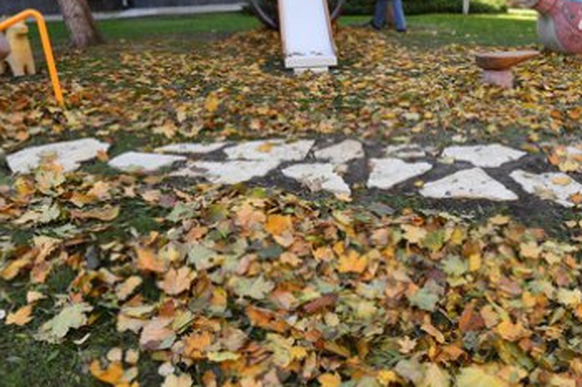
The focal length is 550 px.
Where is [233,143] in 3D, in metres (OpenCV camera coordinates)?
(-0.42, -0.38, 4.45)

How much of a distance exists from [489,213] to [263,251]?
52.6 inches

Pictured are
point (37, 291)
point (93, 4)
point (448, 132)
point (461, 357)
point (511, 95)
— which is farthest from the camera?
point (93, 4)

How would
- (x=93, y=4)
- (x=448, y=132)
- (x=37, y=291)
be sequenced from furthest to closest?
1. (x=93, y=4)
2. (x=448, y=132)
3. (x=37, y=291)

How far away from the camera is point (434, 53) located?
7921 millimetres

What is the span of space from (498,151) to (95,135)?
322 cm

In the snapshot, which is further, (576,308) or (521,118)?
(521,118)

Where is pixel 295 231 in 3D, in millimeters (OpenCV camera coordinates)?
(39, 206, 2968)

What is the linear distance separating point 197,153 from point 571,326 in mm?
2885

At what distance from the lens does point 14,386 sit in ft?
7.24

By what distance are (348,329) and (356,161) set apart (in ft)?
5.93

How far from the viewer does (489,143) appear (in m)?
4.09

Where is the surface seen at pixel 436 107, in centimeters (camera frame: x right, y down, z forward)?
(139, -81, 507)

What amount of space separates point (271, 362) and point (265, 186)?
5.13 feet

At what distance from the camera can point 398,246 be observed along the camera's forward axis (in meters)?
2.85

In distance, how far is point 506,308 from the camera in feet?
7.82

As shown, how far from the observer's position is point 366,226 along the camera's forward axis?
3.01 m

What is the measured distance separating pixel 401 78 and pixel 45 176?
4.00 m

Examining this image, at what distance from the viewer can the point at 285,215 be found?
313cm

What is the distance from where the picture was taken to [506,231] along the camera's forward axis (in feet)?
9.48

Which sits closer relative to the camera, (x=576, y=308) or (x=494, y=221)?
(x=576, y=308)

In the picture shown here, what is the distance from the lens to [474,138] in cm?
422
